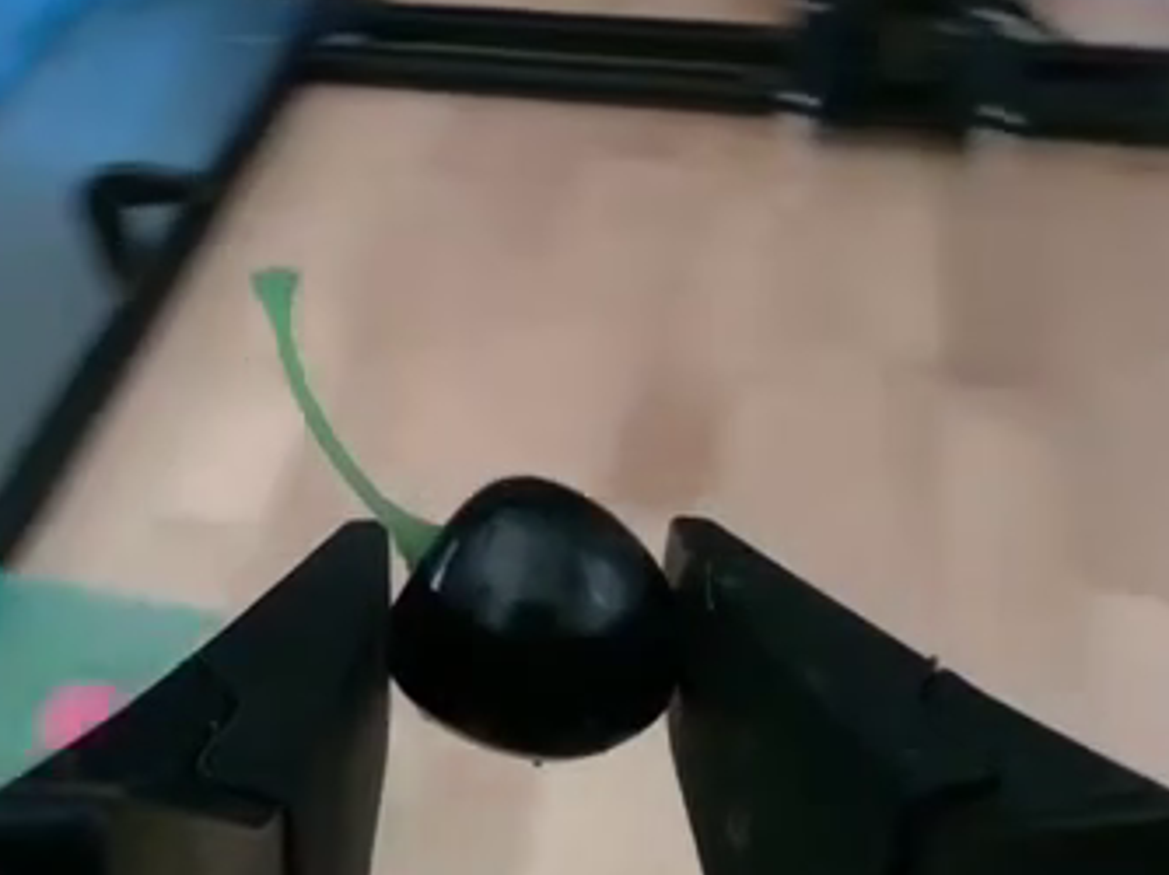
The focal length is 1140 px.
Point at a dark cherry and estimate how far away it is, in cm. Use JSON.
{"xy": [526, 614], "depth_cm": 9.6}
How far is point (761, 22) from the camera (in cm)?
73.4
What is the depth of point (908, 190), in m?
0.622
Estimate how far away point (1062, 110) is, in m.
0.637
